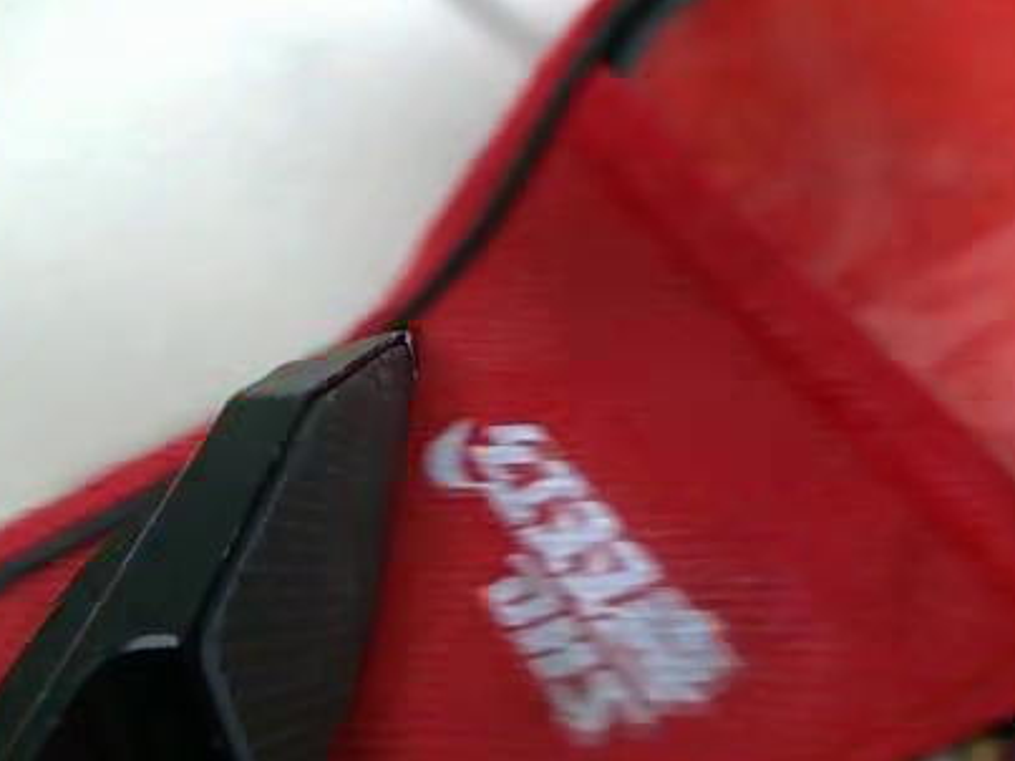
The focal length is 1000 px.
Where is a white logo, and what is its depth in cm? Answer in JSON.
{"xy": [575, 598], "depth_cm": 9.5}
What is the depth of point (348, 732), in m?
0.09
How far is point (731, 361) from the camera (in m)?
0.11
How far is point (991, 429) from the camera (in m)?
0.10
